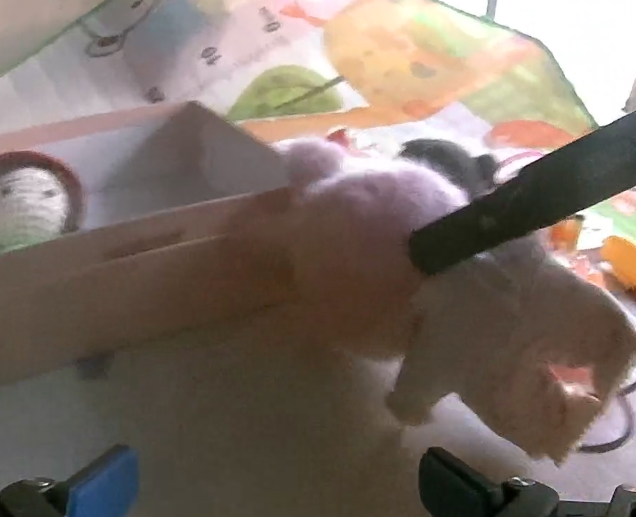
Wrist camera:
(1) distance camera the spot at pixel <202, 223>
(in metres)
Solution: 0.232 metres
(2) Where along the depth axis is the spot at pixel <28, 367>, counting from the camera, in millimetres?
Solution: 214 millimetres
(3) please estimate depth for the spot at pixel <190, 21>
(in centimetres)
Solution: 72.1 centimetres
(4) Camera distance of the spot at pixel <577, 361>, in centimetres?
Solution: 15.8 centimetres
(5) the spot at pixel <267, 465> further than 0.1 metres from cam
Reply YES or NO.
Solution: YES
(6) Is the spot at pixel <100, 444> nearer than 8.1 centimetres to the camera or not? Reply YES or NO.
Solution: NO
